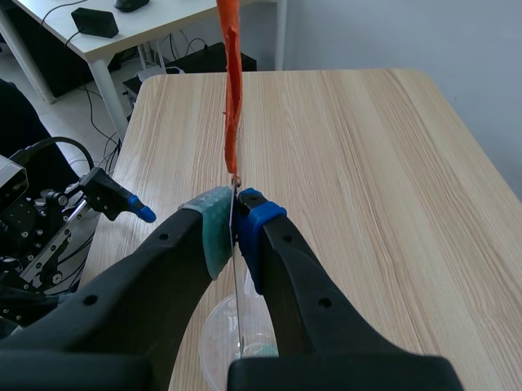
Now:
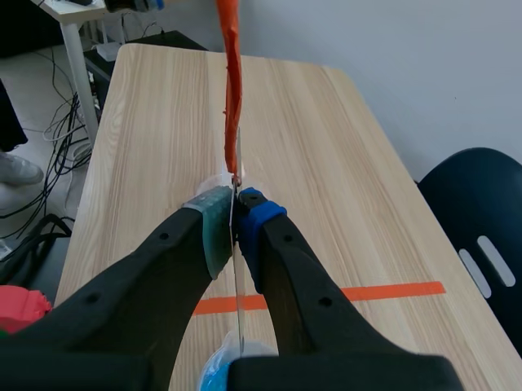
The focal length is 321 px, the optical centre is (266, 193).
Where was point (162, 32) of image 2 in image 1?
[205, 46]
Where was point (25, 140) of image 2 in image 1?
[77, 179]
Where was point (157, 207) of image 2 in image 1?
hidden
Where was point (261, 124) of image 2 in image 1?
[310, 167]
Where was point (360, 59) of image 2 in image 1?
[442, 51]
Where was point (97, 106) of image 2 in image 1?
hidden
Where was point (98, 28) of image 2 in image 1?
[151, 48]
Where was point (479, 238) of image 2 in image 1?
out of view
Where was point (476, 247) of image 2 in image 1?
out of view
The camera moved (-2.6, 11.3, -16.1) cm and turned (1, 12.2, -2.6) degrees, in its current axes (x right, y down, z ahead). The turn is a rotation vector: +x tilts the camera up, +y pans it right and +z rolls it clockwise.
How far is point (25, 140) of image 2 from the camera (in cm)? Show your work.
In image 1: (77, 179)
Lens distortion: small
Without the rotation = (77, 179) rotated by (-1, -12.2, 2.6) degrees = (-29, 171)
Disparity in x = -29 - 25 = -54 px
Pixels from centre = -29 - 266 = -295 px
Depth = (focal length * move right - pixels from centre * move ahead) / disparity = (321 * (-2.6) - (-295) * (-16.1)) / (-54) = (-834.6 - 4749.5) / (-54) = -5584.1 / (-54) = 103.4 cm
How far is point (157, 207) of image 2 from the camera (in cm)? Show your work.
In image 1: hidden, so can't triangulate
Depth by eye ~ 48.4 cm
